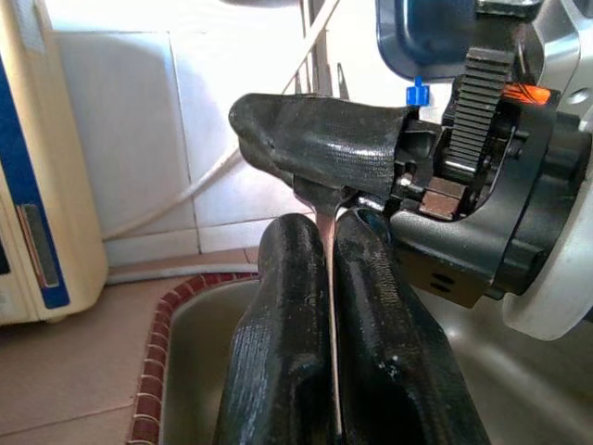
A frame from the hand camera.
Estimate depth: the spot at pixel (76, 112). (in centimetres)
42.3 centimetres
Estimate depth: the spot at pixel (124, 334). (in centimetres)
32.4 centimetres
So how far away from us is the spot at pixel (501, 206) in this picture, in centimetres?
8.7 centimetres
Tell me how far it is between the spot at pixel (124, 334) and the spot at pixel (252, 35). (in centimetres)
36.8 centimetres
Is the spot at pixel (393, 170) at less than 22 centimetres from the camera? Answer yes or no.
Yes
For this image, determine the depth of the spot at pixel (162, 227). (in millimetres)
476 millimetres
